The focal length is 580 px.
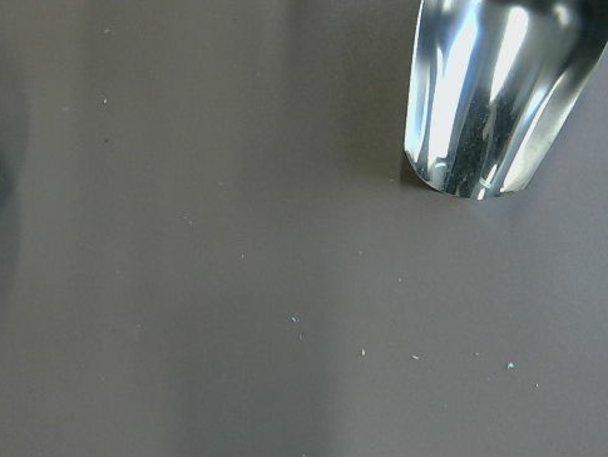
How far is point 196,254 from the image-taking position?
1.108ft

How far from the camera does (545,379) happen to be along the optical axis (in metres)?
0.314

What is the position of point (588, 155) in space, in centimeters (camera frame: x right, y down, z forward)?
(15.9, -4.1, 31.6)

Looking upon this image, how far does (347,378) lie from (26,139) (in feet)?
0.771

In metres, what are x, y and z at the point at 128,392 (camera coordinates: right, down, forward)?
(-0.100, 0.093, 0.339)

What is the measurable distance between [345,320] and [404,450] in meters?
0.077

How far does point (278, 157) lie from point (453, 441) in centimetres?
18.5

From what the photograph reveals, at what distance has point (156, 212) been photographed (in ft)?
1.119

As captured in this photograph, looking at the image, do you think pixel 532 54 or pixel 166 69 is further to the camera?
pixel 166 69

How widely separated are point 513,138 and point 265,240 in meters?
0.147

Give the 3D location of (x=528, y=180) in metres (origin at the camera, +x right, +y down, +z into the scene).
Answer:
(0.118, -0.025, 0.300)

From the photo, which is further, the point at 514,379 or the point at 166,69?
the point at 166,69

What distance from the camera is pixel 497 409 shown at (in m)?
0.317

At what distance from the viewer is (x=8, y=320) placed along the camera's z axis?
348 millimetres

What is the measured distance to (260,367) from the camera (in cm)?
33.1

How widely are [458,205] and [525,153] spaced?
0.047m

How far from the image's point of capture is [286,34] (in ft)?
1.105

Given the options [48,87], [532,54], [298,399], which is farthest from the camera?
[48,87]

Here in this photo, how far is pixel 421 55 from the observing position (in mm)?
298

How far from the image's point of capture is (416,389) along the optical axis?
32.2 centimetres

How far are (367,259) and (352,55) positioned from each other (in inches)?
4.64

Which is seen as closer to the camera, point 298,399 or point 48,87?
point 298,399

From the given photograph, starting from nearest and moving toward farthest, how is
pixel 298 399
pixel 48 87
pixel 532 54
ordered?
pixel 532 54 < pixel 298 399 < pixel 48 87
